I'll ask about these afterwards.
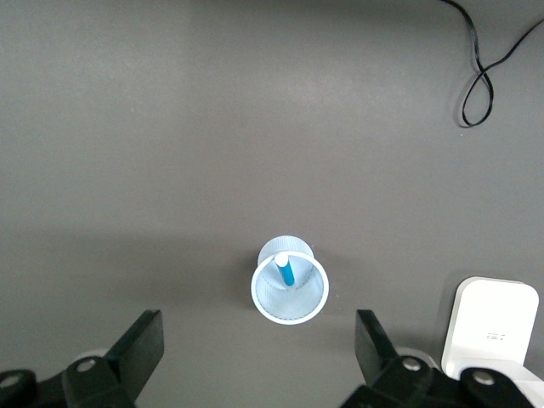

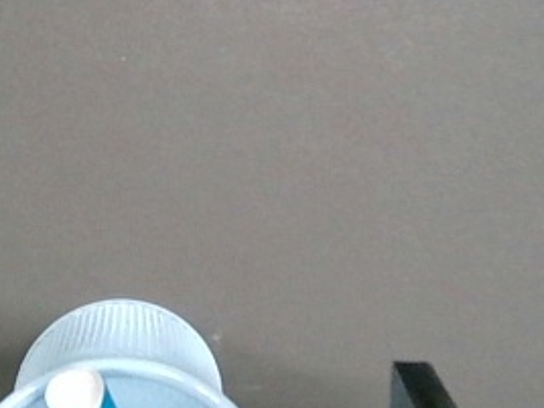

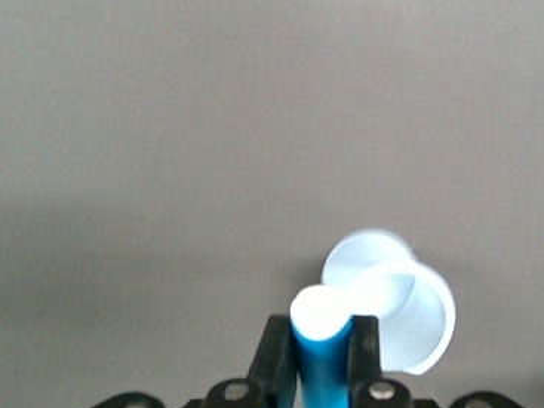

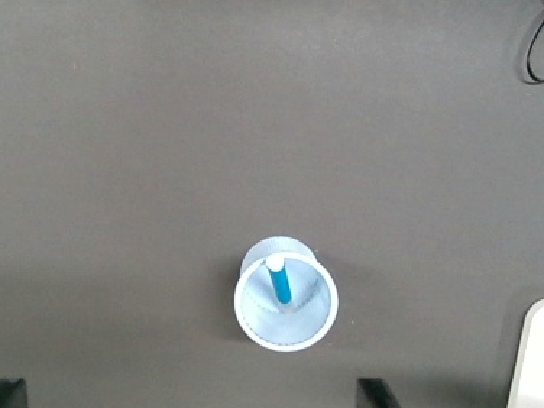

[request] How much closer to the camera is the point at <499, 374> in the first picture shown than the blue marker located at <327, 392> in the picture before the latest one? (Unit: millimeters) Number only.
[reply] 58
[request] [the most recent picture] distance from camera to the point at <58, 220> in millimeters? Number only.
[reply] 568
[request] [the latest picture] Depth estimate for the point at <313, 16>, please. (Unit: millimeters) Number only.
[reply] 552
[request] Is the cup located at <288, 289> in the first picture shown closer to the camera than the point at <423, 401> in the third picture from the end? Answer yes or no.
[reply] no
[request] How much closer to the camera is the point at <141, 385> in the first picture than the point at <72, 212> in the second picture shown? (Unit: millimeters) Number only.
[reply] 176
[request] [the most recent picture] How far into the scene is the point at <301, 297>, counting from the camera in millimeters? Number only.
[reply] 583
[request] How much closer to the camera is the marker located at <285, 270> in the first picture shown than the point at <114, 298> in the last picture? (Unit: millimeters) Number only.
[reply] 191
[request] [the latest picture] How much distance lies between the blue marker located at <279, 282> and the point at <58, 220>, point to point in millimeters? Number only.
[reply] 243
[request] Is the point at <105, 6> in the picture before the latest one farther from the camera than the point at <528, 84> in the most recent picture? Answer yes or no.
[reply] no
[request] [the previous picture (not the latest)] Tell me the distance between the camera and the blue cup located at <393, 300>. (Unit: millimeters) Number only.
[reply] 494
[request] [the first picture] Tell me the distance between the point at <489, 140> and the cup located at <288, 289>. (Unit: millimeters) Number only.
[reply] 351
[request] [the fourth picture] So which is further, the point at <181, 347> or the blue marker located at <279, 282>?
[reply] point at <181, 347>
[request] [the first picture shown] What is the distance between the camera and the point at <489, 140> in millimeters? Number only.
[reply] 456
